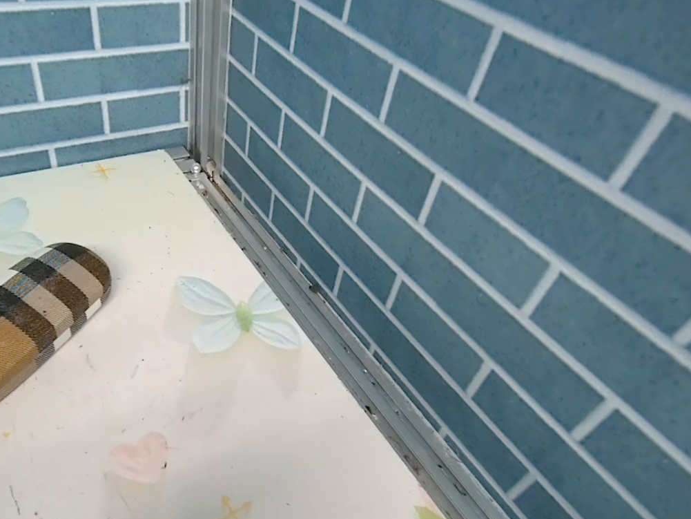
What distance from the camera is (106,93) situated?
0.480 meters

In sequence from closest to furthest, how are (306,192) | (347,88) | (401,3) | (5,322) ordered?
(5,322)
(401,3)
(347,88)
(306,192)

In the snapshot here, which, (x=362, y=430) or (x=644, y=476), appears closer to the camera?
(x=644, y=476)

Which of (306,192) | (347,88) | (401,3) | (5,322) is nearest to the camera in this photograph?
(5,322)

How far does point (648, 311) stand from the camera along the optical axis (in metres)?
0.257

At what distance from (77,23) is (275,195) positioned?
243 mm

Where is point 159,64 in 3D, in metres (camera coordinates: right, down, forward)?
(-0.204, -0.196, 0.505)

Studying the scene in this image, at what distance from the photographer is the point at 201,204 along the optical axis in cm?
46.8

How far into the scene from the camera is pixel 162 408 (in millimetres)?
292

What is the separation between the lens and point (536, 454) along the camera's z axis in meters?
0.327

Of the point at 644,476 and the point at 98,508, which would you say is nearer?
the point at 98,508

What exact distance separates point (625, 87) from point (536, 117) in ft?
0.133

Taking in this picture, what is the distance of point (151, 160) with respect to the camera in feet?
1.653

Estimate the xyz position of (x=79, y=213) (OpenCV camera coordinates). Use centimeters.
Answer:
(-25.3, -4.2, 41.2)

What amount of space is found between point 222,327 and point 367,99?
0.195 meters

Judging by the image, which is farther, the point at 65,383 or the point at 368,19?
the point at 368,19

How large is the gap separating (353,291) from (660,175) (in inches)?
9.66

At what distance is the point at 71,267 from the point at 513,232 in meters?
0.296

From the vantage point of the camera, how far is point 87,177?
17.88 inches

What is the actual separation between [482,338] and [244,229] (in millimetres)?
260

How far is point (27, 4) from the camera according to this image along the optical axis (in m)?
0.394

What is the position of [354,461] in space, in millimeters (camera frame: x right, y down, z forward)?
(5, 127, 305)

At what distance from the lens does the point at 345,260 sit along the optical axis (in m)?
0.442
